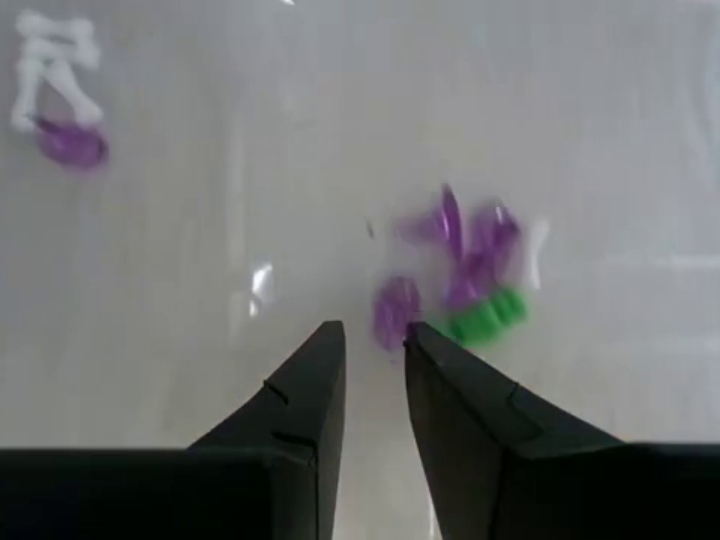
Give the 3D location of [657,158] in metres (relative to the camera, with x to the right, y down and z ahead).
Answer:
(0.106, -0.040, 0.176)

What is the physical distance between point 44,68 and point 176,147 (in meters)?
0.05

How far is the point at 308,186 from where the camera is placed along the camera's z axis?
0.16m

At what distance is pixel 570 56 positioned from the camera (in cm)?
17.7

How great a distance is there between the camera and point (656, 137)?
0.579 feet

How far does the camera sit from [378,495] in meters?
0.15

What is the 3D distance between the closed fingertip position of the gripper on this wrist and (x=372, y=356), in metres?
0.05

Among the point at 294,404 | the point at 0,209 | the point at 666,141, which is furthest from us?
the point at 666,141

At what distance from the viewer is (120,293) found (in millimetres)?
154

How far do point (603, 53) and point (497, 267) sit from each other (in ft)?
0.30

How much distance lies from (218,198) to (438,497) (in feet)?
0.38

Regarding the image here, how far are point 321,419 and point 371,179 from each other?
11.3cm

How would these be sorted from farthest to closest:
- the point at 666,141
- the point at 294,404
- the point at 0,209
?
the point at 666,141, the point at 0,209, the point at 294,404

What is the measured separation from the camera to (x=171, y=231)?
0.517 ft

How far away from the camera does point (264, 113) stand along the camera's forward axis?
164mm

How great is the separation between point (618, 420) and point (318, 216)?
0.12 m

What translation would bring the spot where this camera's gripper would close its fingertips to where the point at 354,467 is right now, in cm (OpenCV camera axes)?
(-0.8, 4.5, 4.6)

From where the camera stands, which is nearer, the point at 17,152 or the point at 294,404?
the point at 294,404

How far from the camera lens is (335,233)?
162 mm

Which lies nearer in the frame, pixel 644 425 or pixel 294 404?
pixel 294 404

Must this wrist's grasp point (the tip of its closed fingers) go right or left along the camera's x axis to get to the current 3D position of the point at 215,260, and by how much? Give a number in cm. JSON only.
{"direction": "left", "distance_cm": 5.3}

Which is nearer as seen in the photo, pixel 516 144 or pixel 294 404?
pixel 294 404

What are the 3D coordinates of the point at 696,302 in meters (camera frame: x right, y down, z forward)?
(0.116, 0.011, 0.171)

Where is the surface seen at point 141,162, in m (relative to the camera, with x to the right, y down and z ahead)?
(-0.073, -0.036, 0.159)

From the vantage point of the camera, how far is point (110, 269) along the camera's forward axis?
15.5 centimetres

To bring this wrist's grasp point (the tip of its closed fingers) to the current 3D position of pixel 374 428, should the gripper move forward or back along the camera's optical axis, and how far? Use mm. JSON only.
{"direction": "forward", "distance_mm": 47}

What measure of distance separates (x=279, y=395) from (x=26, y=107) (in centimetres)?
14.8
